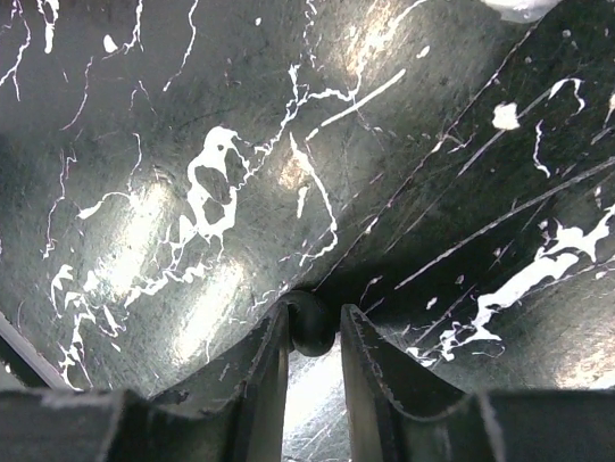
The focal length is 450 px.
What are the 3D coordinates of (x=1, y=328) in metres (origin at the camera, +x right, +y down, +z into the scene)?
(-0.194, 0.062, 0.281)

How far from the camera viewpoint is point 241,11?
13.5 centimetres

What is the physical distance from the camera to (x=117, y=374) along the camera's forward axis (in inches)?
9.15

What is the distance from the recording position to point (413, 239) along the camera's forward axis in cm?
13.1

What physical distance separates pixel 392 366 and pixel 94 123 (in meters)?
0.15

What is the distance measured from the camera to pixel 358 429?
10.1 centimetres

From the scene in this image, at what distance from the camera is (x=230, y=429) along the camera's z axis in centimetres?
6.4

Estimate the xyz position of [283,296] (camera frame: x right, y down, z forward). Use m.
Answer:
(-0.008, 0.023, 0.159)

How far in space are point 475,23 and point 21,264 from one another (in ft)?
0.81

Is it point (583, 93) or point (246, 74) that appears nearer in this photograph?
point (583, 93)

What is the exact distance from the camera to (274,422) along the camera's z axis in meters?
0.12

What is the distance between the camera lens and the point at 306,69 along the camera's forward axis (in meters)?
0.13

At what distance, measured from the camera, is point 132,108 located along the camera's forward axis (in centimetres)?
16.7

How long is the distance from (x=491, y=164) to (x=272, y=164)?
0.220ft

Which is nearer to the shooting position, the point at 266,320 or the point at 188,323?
the point at 266,320

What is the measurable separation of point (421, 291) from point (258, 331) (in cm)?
5.3

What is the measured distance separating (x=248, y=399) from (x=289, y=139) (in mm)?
86

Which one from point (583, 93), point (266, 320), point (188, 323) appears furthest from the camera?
point (188, 323)

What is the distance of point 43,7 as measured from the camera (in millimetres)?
172

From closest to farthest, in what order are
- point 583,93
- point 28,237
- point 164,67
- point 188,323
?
point 583,93 → point 164,67 → point 188,323 → point 28,237

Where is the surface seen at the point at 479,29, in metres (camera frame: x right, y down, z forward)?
(0.041, -0.048, 0.107)

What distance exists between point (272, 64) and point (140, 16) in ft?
0.17

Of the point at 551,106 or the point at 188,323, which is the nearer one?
the point at 551,106
